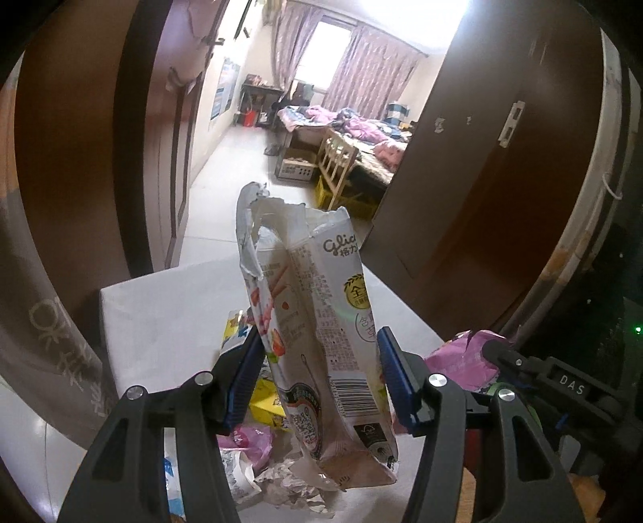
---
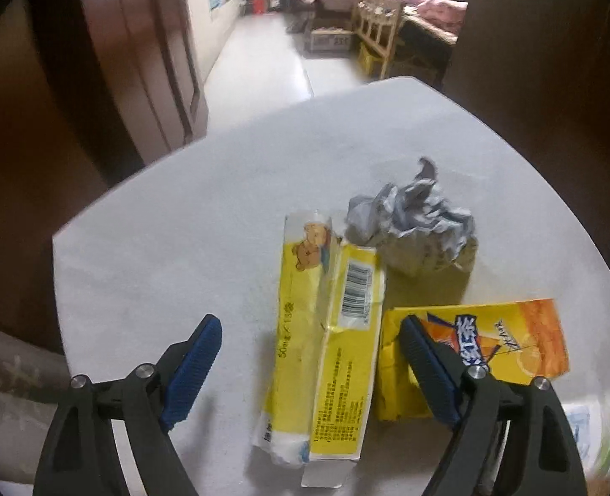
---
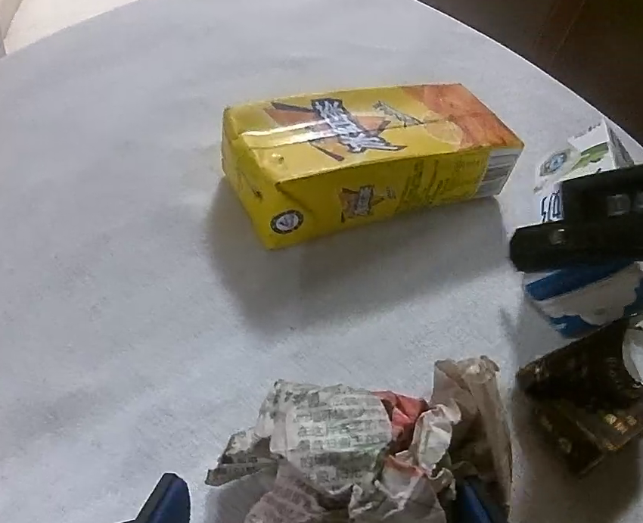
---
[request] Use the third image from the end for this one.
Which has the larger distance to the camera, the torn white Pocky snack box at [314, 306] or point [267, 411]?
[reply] Farther: point [267, 411]
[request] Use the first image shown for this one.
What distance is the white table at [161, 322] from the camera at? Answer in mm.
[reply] Estimated at 309 millimeters.
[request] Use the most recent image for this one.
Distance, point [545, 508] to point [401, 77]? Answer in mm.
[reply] Straight line: 275 millimeters.
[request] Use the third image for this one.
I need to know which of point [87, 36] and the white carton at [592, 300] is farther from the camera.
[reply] That would be point [87, 36].
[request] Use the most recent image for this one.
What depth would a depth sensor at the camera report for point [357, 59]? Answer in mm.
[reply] Its depth is about 312 millimeters.
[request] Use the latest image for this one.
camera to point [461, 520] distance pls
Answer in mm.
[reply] Somewhere near 92 millimeters.
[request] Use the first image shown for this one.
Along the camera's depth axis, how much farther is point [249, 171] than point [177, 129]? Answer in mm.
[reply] Roughly 1434 millimeters.
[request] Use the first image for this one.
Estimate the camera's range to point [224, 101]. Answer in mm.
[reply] About 2004 millimeters.
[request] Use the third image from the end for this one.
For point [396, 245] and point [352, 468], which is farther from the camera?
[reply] Probably point [396, 245].
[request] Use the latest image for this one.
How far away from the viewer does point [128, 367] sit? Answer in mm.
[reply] About 149 millimeters from the camera.
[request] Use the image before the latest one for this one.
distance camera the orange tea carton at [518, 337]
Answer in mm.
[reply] 100 millimeters.
